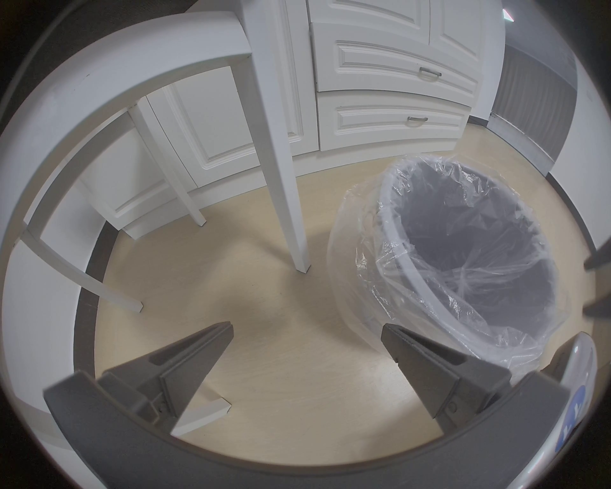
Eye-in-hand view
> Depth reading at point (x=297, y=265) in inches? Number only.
13.2
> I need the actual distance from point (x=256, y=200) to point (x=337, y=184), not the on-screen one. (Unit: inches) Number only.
10.5
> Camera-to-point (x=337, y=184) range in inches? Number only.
20.1
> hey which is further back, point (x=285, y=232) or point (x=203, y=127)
point (x=203, y=127)
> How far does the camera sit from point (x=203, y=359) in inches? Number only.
2.4
